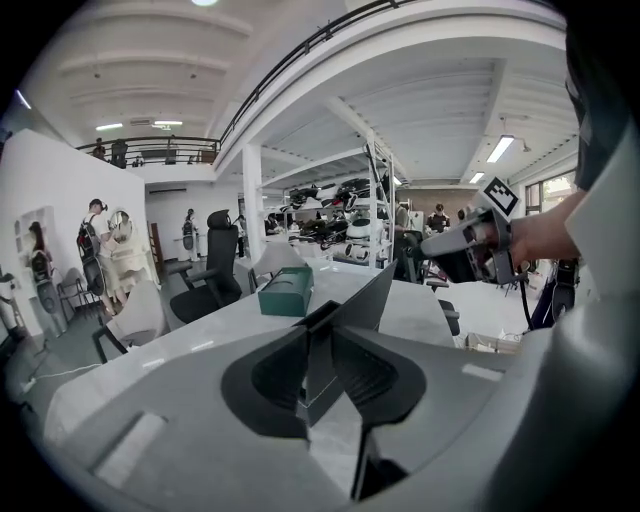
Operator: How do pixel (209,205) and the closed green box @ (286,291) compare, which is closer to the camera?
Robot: the closed green box @ (286,291)
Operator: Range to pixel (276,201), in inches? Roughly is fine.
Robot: approximately 242 inches
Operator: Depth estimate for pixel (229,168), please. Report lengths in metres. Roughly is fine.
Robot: approximately 3.11 metres
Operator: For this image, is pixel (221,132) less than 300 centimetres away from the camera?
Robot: no
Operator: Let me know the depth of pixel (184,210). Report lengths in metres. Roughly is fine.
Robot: approximately 3.68 metres
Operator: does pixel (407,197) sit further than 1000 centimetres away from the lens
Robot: no
